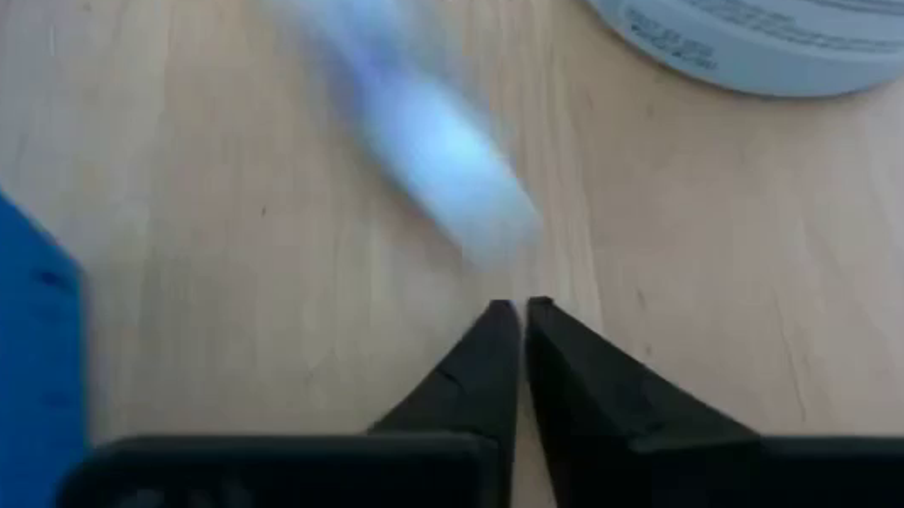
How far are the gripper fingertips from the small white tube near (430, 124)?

approximately 43 millimetres

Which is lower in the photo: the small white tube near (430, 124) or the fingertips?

the fingertips

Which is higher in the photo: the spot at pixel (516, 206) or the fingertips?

the spot at pixel (516, 206)

